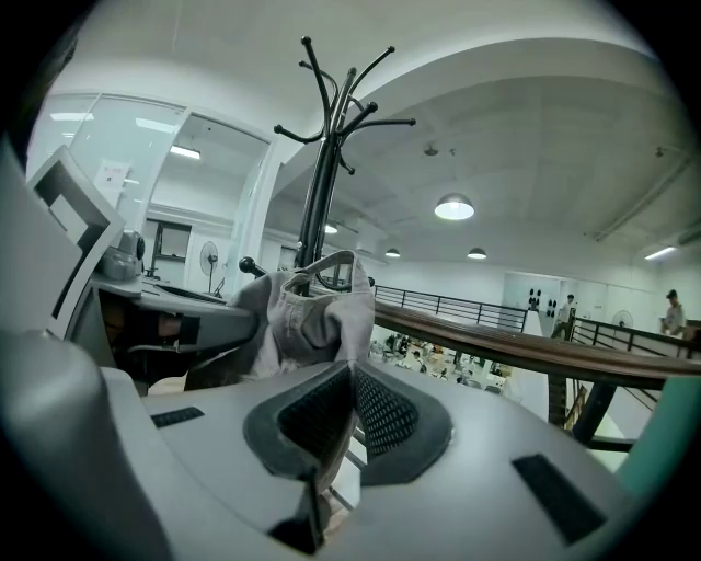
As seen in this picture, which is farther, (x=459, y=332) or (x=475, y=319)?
(x=475, y=319)

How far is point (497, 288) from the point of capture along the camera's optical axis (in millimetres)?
4134

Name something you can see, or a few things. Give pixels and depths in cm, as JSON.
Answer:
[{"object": "rack", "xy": [323, 186], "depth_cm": 30.7}, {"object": "cap", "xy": [307, 312], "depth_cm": 12.9}]

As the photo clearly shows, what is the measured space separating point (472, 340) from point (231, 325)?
0.464 m

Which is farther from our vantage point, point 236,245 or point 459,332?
point 236,245

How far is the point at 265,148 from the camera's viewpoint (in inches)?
54.15

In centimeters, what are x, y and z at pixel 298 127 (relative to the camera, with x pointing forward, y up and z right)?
(140.3, 166.4, -58.6)

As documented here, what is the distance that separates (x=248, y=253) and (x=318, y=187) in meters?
1.350

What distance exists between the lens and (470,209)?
1702 mm

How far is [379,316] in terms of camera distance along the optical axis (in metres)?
0.544

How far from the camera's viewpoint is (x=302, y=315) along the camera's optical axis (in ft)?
0.421

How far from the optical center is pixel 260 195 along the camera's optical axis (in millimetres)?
1333

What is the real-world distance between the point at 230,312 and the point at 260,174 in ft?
5.666

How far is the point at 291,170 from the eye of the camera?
1.536 meters

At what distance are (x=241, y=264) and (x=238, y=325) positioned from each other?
103mm

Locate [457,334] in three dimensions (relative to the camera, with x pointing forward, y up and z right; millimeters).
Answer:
(369, -143, 269)

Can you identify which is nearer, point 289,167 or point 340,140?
point 340,140

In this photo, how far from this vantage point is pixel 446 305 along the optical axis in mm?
5210
